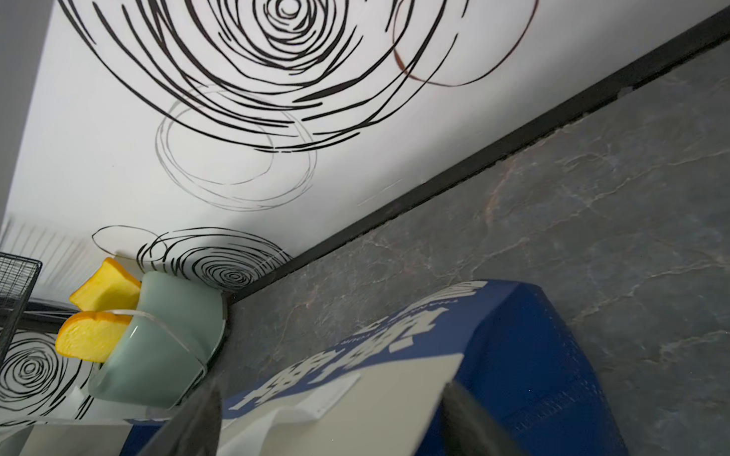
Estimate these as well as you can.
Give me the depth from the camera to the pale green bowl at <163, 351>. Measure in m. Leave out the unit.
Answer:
0.539
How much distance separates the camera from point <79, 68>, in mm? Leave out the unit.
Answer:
275
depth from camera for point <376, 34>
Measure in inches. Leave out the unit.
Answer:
11.3
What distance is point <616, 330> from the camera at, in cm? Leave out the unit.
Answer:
26.2
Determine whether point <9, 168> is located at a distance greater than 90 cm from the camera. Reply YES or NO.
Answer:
NO
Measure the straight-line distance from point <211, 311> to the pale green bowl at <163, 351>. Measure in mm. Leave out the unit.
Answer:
94
